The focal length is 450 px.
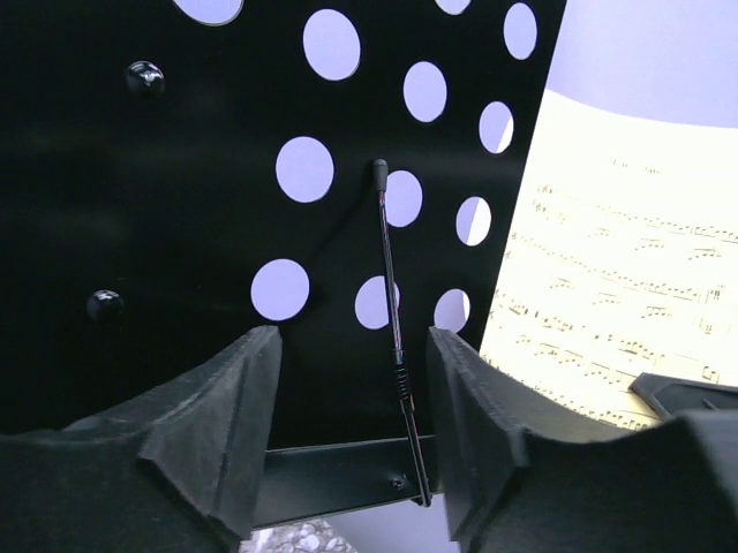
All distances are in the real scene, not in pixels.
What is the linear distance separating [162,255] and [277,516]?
0.096 metres

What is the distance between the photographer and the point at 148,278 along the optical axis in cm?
13.3

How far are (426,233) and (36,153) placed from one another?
133 millimetres

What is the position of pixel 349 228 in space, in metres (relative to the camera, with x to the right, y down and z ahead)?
(-0.009, -0.020, 0.169)

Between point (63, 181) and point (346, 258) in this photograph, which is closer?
point (63, 181)

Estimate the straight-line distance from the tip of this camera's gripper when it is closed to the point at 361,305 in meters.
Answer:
0.029

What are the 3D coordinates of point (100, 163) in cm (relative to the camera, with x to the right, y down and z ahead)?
(-7.4, -3.2, 12.1)

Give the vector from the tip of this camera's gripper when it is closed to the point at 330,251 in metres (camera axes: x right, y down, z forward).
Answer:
(-0.009, -0.030, 0.017)

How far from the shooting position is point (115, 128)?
12.2cm

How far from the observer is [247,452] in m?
0.118

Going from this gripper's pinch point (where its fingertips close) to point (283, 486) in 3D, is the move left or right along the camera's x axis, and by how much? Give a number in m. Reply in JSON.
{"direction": "left", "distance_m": 0.025}

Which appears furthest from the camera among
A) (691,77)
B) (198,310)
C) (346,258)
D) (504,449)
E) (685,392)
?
(691,77)

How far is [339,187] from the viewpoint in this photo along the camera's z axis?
0.536 feet

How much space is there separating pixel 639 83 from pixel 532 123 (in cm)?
35.0

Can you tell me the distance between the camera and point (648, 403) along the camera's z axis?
27.8cm

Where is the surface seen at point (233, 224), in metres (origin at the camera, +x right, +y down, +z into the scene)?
(-0.045, -0.019, 0.144)

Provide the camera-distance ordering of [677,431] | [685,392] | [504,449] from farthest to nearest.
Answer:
[685,392] → [504,449] → [677,431]

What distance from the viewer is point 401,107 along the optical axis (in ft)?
0.563

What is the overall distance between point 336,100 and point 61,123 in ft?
0.269

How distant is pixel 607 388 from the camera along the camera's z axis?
28.5cm

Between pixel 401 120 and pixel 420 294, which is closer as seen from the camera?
pixel 401 120

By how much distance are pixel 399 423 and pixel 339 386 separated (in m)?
0.039

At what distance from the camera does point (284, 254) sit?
156 millimetres

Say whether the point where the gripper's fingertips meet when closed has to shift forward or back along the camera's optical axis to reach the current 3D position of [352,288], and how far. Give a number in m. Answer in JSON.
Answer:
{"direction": "forward", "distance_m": 0.024}

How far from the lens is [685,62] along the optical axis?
45.0 centimetres

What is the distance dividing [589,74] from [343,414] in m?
0.485
